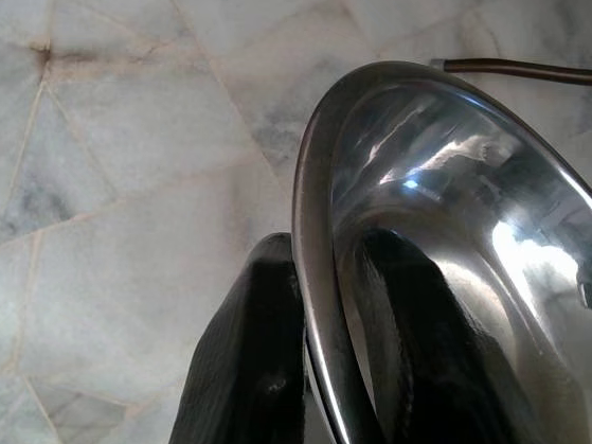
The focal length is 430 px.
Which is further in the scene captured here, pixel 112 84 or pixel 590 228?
pixel 112 84

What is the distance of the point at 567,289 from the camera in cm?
17.3

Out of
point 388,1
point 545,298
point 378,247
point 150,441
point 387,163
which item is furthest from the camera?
point 388,1

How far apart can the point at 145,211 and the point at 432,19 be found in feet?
2.040

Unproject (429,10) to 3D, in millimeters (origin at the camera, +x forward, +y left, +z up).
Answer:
(804, -250, 397)

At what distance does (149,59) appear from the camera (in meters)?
0.714

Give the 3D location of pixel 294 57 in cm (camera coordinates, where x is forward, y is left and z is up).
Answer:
(74.2, 0.2, 28.1)

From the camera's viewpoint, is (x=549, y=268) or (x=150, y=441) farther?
(x=150, y=441)

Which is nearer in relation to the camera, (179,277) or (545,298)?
(545,298)

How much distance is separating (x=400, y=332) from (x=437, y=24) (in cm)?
86.7

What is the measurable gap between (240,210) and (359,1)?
1.456 feet

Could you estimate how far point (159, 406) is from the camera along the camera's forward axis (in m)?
0.650

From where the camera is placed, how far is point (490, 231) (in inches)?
7.10

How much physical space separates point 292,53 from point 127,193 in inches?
14.23

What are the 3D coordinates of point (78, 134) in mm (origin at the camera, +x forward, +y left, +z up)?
(689, 345, 139)

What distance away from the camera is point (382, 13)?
0.791m

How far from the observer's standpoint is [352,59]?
2.504 feet

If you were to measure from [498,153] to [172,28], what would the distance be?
691 mm

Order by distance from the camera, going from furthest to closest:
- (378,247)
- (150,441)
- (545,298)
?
(150,441), (545,298), (378,247)

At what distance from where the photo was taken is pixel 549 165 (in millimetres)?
169

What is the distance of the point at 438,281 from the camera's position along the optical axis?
0.245 ft

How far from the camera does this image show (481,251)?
0.181m

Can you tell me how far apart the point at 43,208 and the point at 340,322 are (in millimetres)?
718
